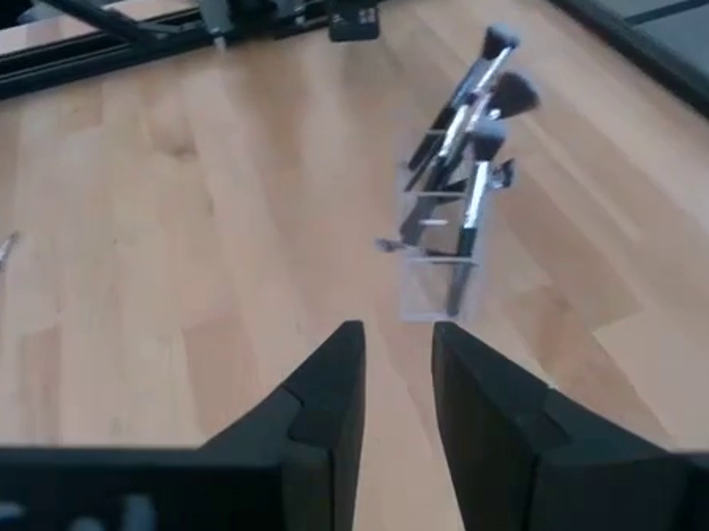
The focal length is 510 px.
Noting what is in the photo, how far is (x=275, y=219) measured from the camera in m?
0.47

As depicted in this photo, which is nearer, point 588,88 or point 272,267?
point 272,267

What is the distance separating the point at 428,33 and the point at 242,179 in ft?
1.04

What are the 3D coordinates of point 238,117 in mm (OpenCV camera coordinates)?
(-130, -165, 572)

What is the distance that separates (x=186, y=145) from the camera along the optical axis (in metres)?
0.55

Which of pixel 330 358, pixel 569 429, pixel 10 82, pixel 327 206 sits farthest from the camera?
pixel 10 82

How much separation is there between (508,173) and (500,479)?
27.9cm

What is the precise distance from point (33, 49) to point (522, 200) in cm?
64.4

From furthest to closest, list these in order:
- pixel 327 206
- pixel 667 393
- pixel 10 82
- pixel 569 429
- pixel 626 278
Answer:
pixel 10 82 → pixel 327 206 → pixel 626 278 → pixel 667 393 → pixel 569 429

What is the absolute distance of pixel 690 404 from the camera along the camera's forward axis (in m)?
0.32

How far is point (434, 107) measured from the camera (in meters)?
0.55

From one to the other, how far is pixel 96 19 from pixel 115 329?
0.45m

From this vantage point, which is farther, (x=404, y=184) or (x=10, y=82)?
(x=10, y=82)

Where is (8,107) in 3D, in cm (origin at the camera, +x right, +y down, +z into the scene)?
(-42.7, -19.5, 63.0)

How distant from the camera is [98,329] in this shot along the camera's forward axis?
41.2 centimetres

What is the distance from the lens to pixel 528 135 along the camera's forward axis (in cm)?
49.8

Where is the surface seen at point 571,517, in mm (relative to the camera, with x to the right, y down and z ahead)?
(24, 28, 56)

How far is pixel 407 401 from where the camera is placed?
344 millimetres

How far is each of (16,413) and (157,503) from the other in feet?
1.38

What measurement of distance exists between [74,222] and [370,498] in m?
0.38

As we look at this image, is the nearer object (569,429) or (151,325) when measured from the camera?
(569,429)

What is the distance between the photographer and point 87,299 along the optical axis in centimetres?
43.4

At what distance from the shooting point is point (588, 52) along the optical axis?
576 mm
